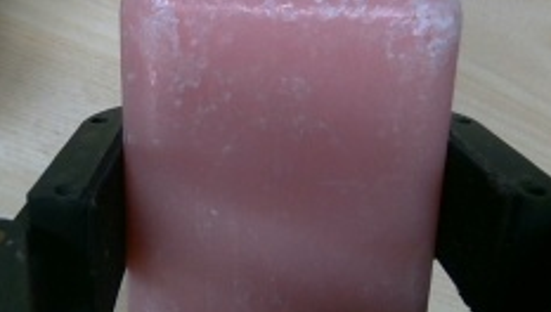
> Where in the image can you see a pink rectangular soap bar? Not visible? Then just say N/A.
column 287, row 183
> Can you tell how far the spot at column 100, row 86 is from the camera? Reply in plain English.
Looks like 186 mm.
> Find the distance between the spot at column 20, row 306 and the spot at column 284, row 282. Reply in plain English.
About 40 mm apart.
